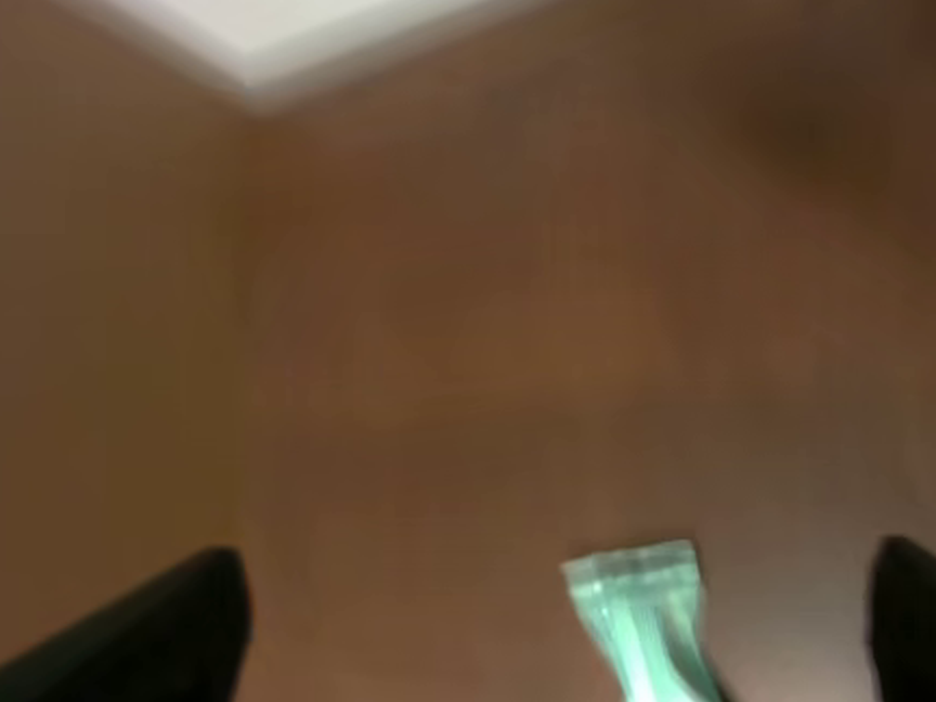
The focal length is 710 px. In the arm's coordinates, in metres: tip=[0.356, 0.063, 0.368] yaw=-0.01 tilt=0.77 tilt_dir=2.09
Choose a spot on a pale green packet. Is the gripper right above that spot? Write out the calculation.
Pale green packet: pixel (635, 586)
Where the gripper would land: (794, 504)
Offset right in the picture ~ -0.096 m
Offset up in the picture ~ -0.053 m
Picture right, in the arm's axes = (cos(yaw), sin(yaw)) = (cos(-0.01), sin(-0.01)) = (1.000, -0.010)
Picture up, in the arm's axes = (-sin(yaw), cos(yaw)) = (0.010, 1.000)
Move = offset right * picture right + offset up * picture up = -0.096 * (1.000, -0.010) + (-0.053) * (0.010, 1.000) = (-0.097, -0.052) m
New position = tip + move = (0.356, 0.063) + (-0.097, -0.052) = (0.259, 0.011) m
Length of the move = sqrt((-0.097)**2 + (-0.052)**2) = 0.110 m
Lined up (within 0.02 m)? 0.110 >= 0.02, so no
